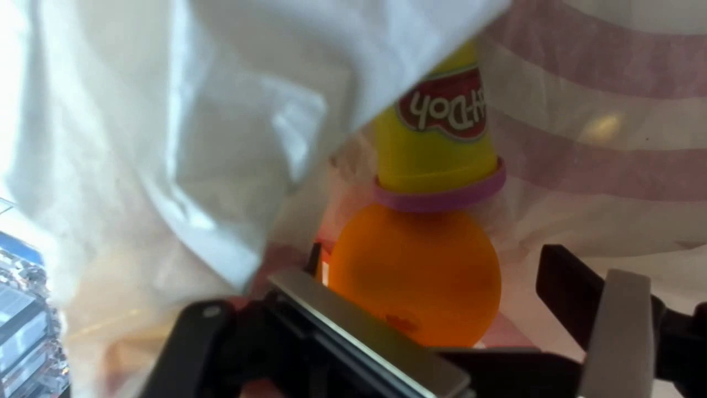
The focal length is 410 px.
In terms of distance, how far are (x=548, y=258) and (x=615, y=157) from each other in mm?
54

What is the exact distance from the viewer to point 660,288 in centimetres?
19.5

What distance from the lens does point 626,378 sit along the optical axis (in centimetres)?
7.4

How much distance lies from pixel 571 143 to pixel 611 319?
0.299 feet

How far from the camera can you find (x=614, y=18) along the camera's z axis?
142mm

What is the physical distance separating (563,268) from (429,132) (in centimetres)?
6.8

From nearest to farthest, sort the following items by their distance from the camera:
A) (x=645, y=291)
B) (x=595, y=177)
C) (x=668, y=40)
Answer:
(x=645, y=291)
(x=668, y=40)
(x=595, y=177)

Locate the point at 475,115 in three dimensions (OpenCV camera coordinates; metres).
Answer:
(0.042, -0.030, 0.140)

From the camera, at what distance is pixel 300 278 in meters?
0.12

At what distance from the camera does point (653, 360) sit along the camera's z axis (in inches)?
3.27

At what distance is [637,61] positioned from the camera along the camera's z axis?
14.7 cm

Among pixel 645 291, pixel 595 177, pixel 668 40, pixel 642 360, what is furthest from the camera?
pixel 595 177

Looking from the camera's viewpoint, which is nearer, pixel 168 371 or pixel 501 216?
pixel 168 371

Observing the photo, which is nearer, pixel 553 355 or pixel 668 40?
pixel 553 355

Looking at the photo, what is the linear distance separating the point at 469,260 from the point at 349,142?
75 millimetres

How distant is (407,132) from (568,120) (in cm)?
7.0

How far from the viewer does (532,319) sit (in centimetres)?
22.1

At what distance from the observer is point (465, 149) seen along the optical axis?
5.55 inches

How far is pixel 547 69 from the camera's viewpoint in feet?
0.51

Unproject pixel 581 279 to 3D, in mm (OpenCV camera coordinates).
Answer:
(75, 26, 134)

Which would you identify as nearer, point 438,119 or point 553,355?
point 553,355

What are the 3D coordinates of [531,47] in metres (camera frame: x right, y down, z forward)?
(0.066, -0.058, 0.152)

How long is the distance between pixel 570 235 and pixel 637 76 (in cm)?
7.4
